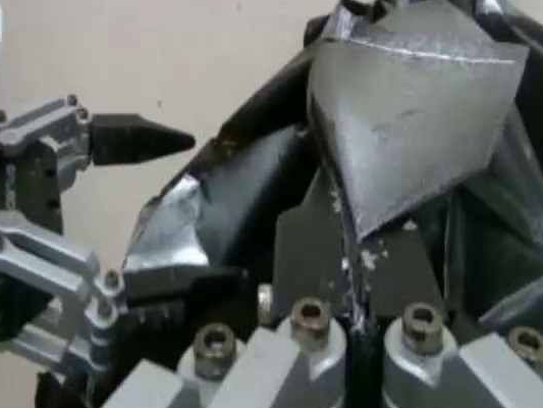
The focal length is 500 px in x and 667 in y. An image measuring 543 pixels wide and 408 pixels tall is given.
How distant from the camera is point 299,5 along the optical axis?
470 millimetres

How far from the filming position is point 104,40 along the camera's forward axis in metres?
0.65

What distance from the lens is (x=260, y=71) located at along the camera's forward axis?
511 mm

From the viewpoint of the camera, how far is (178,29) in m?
0.57

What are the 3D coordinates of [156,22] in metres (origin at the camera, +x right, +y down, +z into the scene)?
(-0.137, -0.161, 0.589)

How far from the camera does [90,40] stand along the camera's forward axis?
665mm

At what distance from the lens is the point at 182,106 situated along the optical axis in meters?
0.59

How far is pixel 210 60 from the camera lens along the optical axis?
0.55 m

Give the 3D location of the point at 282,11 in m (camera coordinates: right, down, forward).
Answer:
(0.011, -0.142, 0.482)

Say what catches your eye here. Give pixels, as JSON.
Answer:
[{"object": "bag", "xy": [415, 118]}]

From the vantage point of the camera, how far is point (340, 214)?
4.90 inches

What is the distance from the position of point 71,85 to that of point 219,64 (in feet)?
0.90
